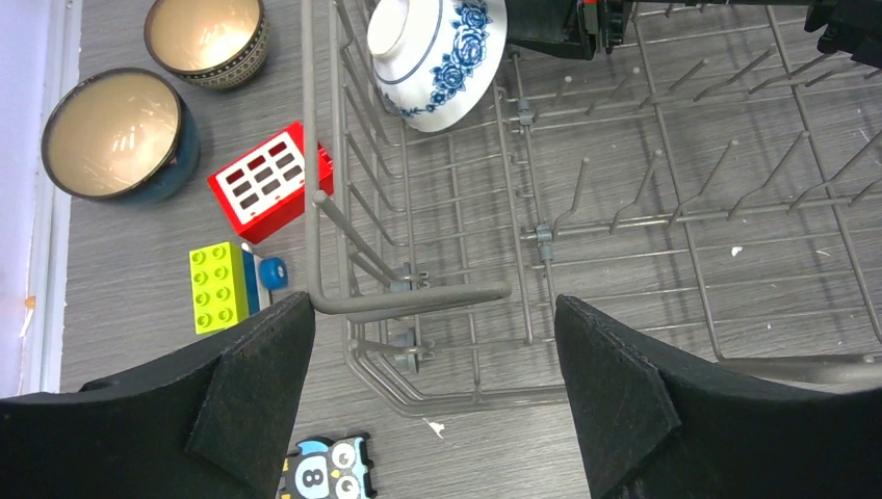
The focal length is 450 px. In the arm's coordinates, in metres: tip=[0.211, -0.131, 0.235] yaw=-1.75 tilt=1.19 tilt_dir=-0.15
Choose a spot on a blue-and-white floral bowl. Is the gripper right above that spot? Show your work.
Blue-and-white floral bowl: at (464, 46)
Where the gripper would land: (436, 312)
Offset right in the picture ≈ 0.012 m
Offset up in the picture ≈ 0.187 m
Picture right, in the arm's axes = (cos(yaw), sin(yaw)) = (cos(-1.75), sin(-1.75)) = (-0.178, -0.984)
Picture up, in the arm's axes = (-sin(yaw), cos(yaw)) = (0.984, -0.178)
Move = offset right × picture right + offset up × picture up = 0.012 × (-0.178, -0.984) + 0.187 × (0.984, -0.178) = (0.182, -0.045) m
Goal = tip + move = (0.211, -0.131) + (0.182, -0.045) = (0.393, -0.176) m
Length of the move = √(0.182² + (-0.045)²) = 0.187 m
Lined up (within 0.02 m)? 0.187 ≥ 0.02, so no
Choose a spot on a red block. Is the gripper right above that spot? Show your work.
Red block: at (258, 182)
Where the gripper would land: (436, 312)
Offset right in the picture ≈ -0.167 m
Offset up in the picture ≈ 0.147 m
Picture right, in the arm's axes = (cos(yaw), sin(yaw)) = (cos(-1.75), sin(-1.75)) = (-0.178, -0.984)
Picture up, in the arm's axes = (-sin(yaw), cos(yaw)) = (0.984, -0.178)
Move = offset right × picture right + offset up × picture up = -0.167 × (-0.178, -0.984) + 0.147 × (0.984, -0.178) = (0.174, 0.138) m
Goal = tip + move = (0.211, -0.131) + (0.174, 0.138) = (0.385, 0.007) m
Length of the move = √(0.174² + 0.138²) = 0.222 m
Lined up (within 0.02 m)? 0.222 ≥ 0.02, so no
